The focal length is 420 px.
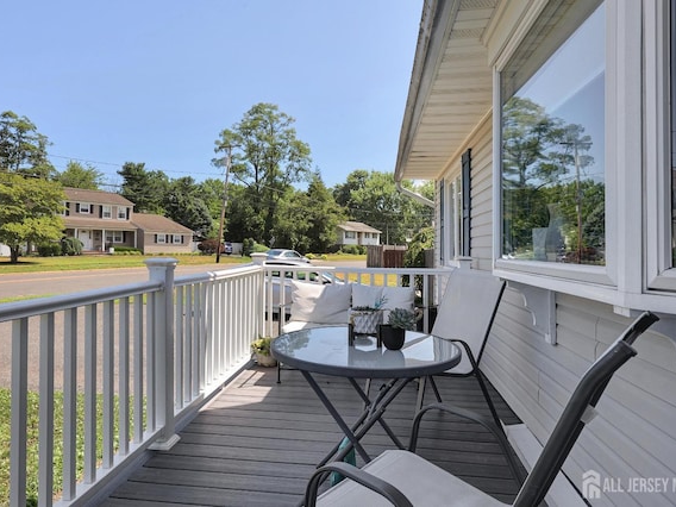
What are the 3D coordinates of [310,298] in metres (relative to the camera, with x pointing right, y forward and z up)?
(-0.28, 4.11, -0.44)

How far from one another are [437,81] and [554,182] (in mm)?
1732

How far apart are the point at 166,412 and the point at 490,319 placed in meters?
2.11

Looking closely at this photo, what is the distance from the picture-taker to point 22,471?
1415 millimetres

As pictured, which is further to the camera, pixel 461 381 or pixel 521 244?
pixel 461 381

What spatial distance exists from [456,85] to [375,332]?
2.07 m

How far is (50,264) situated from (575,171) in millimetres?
27198

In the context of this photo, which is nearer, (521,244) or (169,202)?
(521,244)

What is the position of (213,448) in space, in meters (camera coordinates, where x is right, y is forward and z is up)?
(-0.73, 2.42, -1.14)

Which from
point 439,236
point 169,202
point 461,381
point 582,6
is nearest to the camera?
point 582,6

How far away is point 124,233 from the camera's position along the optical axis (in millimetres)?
36730

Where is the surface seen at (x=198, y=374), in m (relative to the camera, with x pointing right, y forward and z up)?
(-1.00, 2.97, -0.87)

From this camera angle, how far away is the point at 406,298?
3.94m

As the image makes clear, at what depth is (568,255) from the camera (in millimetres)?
1531

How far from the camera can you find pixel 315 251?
3715cm

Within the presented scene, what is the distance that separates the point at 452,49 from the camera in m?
2.68

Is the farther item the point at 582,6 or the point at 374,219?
the point at 374,219

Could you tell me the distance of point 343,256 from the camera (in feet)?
121

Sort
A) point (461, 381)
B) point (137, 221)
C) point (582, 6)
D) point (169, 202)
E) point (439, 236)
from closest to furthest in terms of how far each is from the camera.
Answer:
point (582, 6), point (461, 381), point (439, 236), point (137, 221), point (169, 202)

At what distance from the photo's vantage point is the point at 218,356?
11.1ft

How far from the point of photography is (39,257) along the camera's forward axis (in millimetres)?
28081

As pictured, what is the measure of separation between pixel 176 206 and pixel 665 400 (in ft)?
157

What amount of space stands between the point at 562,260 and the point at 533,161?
65cm
